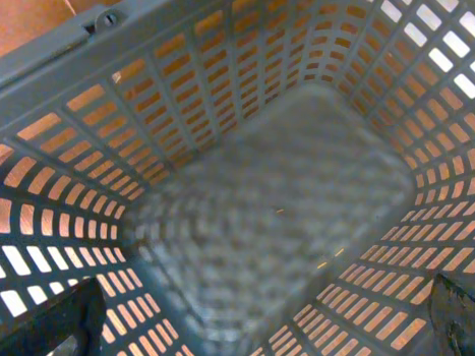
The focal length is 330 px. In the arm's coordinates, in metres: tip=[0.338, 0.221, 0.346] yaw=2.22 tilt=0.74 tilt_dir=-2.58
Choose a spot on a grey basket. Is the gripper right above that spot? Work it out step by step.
Grey basket: pixel (398, 170)
Spot straight below the gripper: (248, 277)
Gap right in the picture ≈ 0.202 m
Gap up in the picture ≈ 0.143 m
Picture right, in the arm's axes = (cos(yaw), sin(yaw)) = (cos(2.22), sin(2.22)) = (-0.605, 0.797)
Picture up, in the arm's axes = (-sin(yaw), cos(yaw)) = (-0.797, -0.605)
Move = gap right * picture right + gap up * picture up = 0.202 * (-0.605, 0.797) + 0.143 * (-0.797, -0.605) = (-0.236, 0.074) m
Target = tip + move = (0.338, 0.221) + (-0.236, 0.074) = (0.102, 0.295) m
Length of the move = sqrt((-0.236)^2 + 0.074^2) = 0.247 m
Lined up (within 0.02 m)? 0.247 >= 0.02, so no
